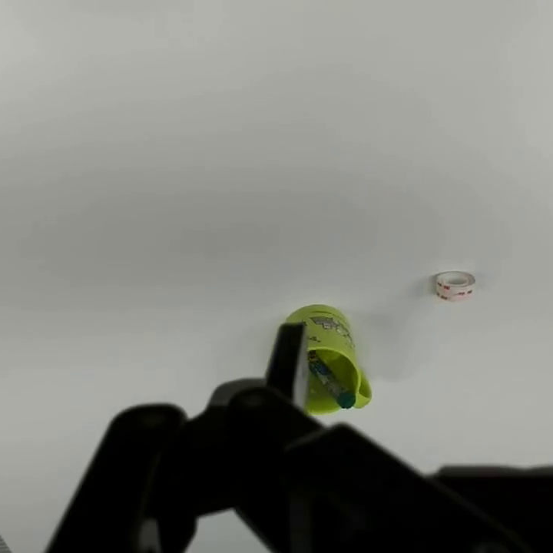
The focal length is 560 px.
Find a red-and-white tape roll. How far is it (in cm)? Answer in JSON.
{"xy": [453, 283], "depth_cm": 64.1}
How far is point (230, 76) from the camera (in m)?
0.54
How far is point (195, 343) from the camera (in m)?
0.66
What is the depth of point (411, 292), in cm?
66.1
